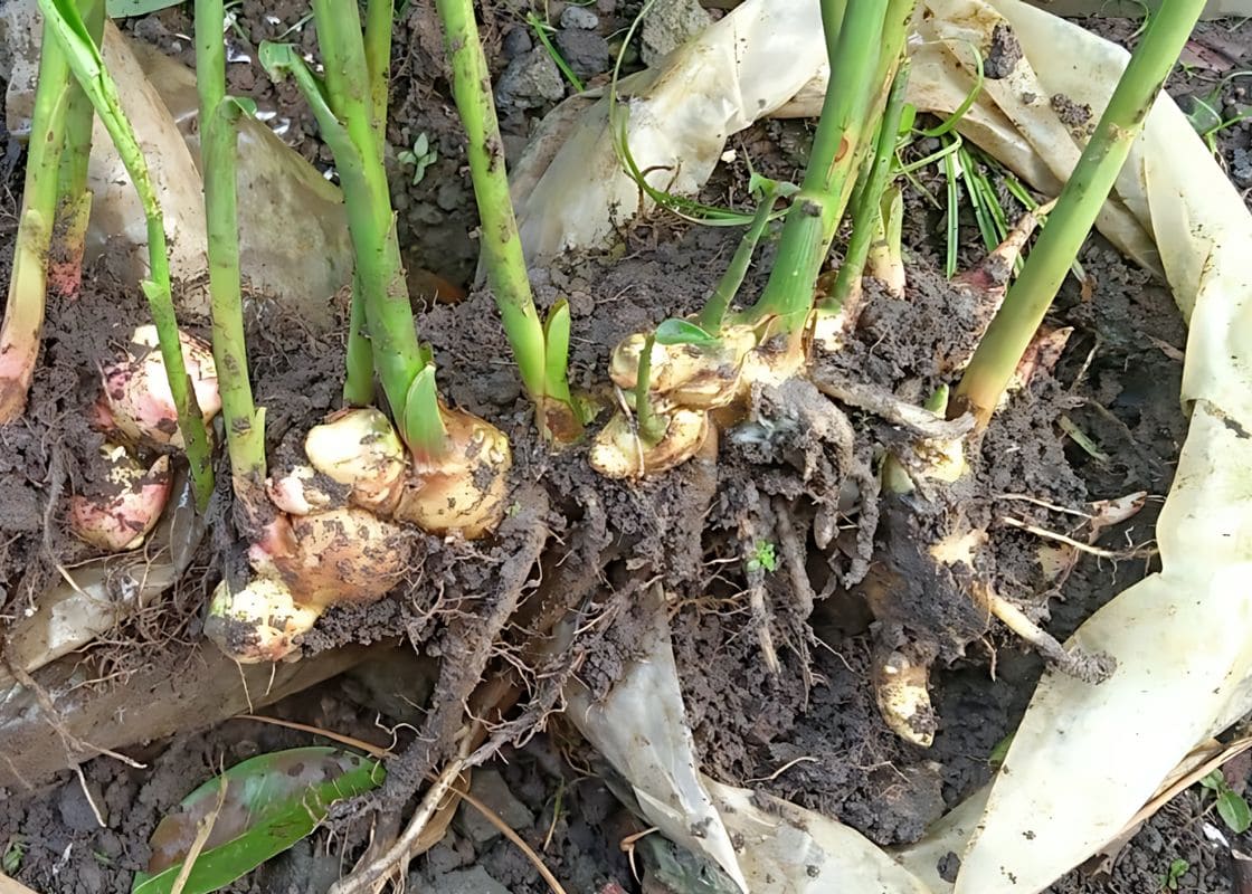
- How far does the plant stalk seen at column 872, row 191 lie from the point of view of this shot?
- 13.4 inches, roughly.
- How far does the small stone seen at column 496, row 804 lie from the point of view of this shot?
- 16.7 inches, roughly.
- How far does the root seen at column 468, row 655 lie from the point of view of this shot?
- 14.0 inches, roughly.
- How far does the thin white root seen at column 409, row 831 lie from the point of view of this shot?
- 14.9 inches, roughly.
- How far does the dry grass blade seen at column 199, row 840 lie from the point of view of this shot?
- 15.0 inches, roughly.
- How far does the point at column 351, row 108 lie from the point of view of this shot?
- 11.0 inches, roughly.
